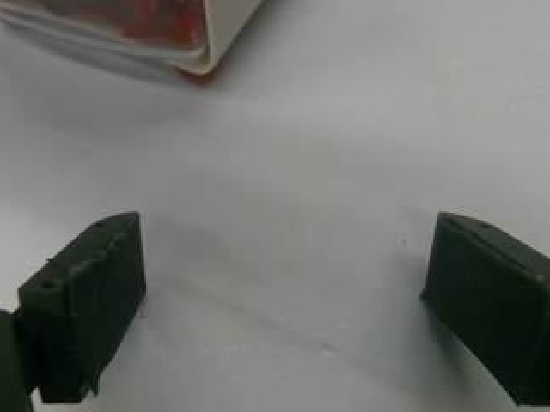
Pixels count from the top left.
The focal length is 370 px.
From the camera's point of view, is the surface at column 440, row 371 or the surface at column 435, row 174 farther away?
the surface at column 435, row 174
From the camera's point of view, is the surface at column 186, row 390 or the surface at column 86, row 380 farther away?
the surface at column 186, row 390
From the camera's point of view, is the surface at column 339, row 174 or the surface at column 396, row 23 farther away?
the surface at column 396, row 23
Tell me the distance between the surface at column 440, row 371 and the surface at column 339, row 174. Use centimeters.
around 6.3 cm
